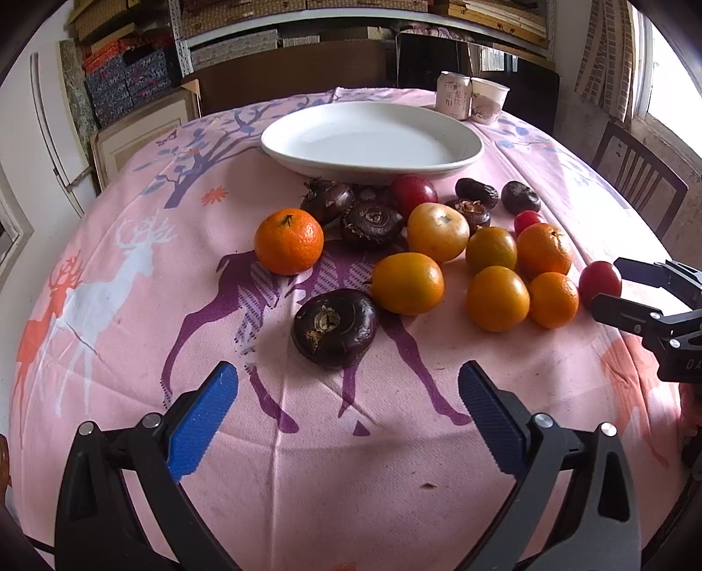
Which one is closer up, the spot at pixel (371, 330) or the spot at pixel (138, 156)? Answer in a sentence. The spot at pixel (371, 330) sits closer.
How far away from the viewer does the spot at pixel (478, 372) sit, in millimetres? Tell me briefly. 93 millimeters.
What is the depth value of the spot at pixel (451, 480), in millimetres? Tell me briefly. Estimated at 93 millimeters.
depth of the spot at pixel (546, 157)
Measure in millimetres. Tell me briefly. Roughly 297 millimeters from the viewpoint.
